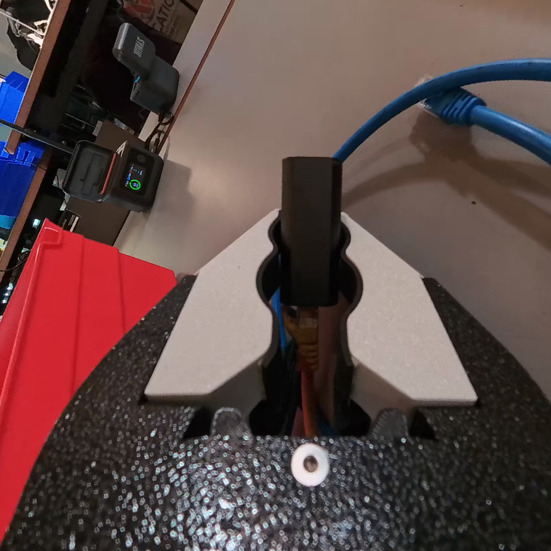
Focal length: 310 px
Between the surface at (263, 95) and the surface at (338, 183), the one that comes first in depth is the surface at (338, 183).
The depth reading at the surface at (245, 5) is 349 millimeters.
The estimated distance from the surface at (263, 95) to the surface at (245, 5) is 189 millimeters.
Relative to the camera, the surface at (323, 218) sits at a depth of 103 millimeters.
